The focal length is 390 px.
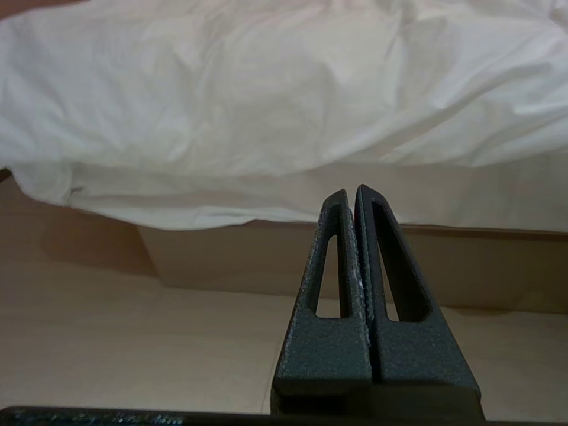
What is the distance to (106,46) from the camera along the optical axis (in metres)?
0.589

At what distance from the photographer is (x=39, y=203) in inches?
51.85

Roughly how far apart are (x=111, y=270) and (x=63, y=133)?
0.549 metres

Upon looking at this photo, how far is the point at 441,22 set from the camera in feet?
1.590

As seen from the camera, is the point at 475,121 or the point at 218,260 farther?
the point at 218,260

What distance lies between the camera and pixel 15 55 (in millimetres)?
620

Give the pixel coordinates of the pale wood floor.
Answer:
(87, 343)

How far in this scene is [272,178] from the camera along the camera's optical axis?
0.653 metres

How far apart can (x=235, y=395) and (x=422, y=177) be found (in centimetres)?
54.9

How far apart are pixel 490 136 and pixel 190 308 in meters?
0.755

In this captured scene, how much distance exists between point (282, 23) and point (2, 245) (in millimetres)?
1099

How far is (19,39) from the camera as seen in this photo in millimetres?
629

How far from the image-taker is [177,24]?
1.994 feet

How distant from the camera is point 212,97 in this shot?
0.552 meters

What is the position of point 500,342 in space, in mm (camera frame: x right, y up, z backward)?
(452, -270, -762)

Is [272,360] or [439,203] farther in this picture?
[272,360]

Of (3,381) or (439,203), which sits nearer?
(439,203)

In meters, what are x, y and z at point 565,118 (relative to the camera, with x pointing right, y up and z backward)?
(0.299, 0.100, -0.383)
